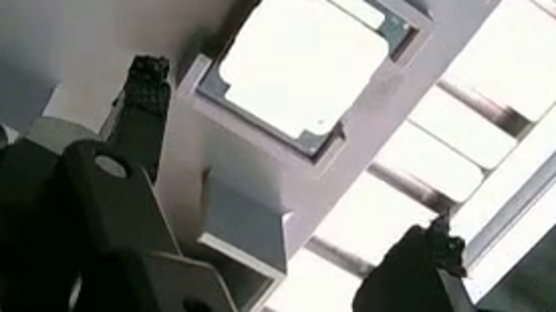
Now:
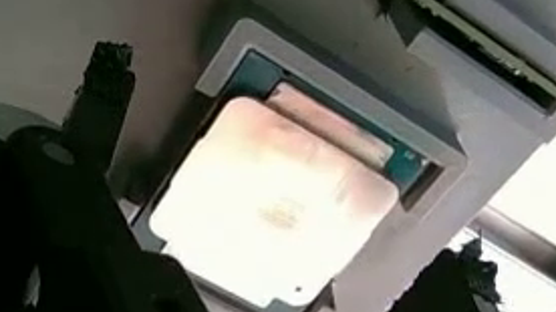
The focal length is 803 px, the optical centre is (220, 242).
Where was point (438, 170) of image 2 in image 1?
[415, 31]
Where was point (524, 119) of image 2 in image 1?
out of view
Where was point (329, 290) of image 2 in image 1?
[341, 124]
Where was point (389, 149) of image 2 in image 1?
[382, 16]
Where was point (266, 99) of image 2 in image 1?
out of view
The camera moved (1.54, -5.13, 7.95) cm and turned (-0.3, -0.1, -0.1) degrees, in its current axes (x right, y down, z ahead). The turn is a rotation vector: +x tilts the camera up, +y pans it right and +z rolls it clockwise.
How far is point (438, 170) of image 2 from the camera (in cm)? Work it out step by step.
Same point in image 1: (415, 31)
Lens distortion: small
Corrected for the turn = (415, 31) rotated by (0.3, 0.1, 0.1) degrees = (417, 27)
Shift in y = 27 - 170 = -143 px
Pixels from centre = 27 - 242 = -215 px
Depth = (focal length * move down - pixels from centre * move ahead) / shift = (803 * (-5.13) - (-215) * 7.95) / (-143) = (-4119.39 - (-1709.25)) / (-143) = -2410.14 / (-143) = 16.9 cm
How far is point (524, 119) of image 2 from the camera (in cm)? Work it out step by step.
Same point in image 1: out of view, so can't triangulate
Depth by eye: about 14.9 cm
